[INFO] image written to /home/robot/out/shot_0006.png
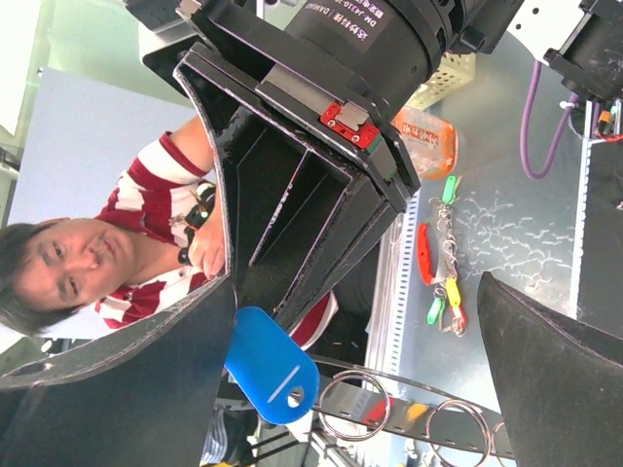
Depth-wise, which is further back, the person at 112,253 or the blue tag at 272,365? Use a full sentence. Measured from the camera, the farther of the person at 112,253 and the blue tag at 272,365 is the person.
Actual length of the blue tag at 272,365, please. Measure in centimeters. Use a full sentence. Based on the photo, the length of the blue tag at 272,365 is estimated at 3.5 centimetres.
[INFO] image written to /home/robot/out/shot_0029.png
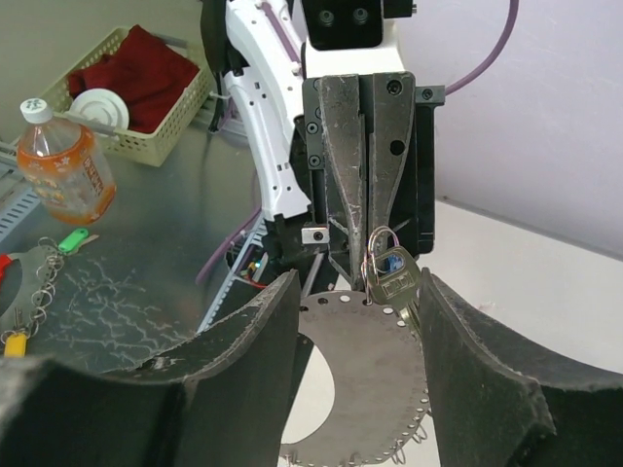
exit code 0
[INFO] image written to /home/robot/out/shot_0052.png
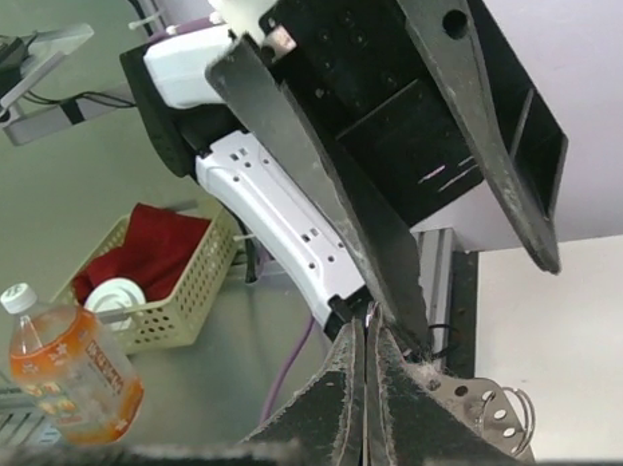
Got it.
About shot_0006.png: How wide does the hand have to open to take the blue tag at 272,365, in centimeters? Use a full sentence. From the image, the width of the blue tag at 272,365 is estimated at 2.1 centimetres.
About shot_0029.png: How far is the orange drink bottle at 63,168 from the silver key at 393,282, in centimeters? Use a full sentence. The orange drink bottle at 63,168 and the silver key at 393,282 are 58.7 centimetres apart.
